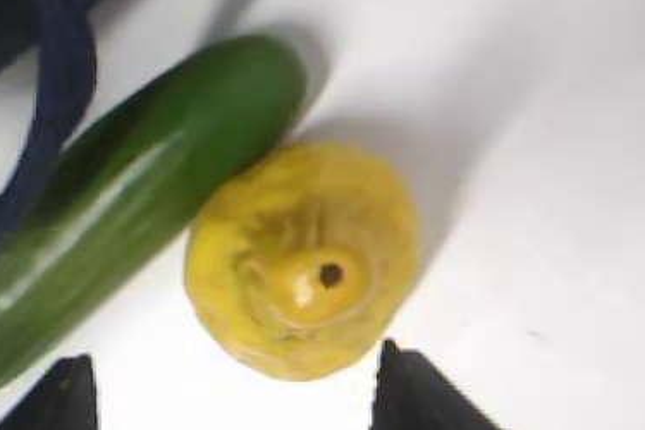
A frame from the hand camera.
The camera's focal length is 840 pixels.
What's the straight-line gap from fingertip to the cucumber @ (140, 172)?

The distance separating the cucumber @ (140, 172) from the fingertips is 147 millimetres.

